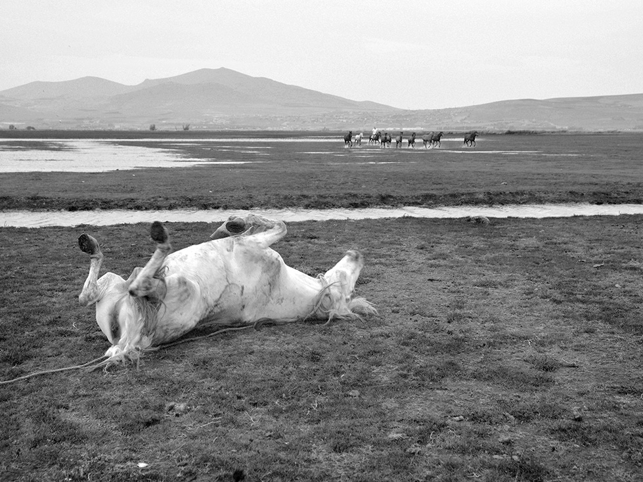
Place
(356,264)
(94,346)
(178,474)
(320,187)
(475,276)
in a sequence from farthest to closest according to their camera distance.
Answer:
1. (320,187)
2. (475,276)
3. (356,264)
4. (94,346)
5. (178,474)

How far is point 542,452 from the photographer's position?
4.45 metres

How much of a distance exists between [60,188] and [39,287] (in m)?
12.7

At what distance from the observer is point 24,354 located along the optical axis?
6106 millimetres

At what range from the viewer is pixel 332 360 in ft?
20.0

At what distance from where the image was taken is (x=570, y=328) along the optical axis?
709cm

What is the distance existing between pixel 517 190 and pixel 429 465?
58.5ft

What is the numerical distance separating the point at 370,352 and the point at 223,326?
1651 mm

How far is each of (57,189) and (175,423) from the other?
1722 cm

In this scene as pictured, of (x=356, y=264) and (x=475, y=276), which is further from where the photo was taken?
(x=475, y=276)

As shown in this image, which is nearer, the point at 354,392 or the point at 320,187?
the point at 354,392

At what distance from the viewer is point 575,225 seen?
14.5 metres

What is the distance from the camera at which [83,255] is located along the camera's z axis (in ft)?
35.1

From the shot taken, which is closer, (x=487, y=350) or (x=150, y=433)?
(x=150, y=433)

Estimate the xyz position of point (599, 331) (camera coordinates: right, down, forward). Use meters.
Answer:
(3.06, 1.00, 6.97)

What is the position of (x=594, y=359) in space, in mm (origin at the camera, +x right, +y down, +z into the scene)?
(2659, 1157, 6185)

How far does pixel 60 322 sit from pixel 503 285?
587cm

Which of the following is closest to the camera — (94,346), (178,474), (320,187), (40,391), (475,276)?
(178,474)

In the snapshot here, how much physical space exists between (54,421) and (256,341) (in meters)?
2.26

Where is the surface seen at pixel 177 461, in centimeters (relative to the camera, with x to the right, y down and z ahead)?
(-98, 150, 425)

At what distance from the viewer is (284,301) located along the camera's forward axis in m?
6.99

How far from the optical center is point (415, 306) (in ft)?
25.9

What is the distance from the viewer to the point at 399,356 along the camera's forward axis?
20.3 ft
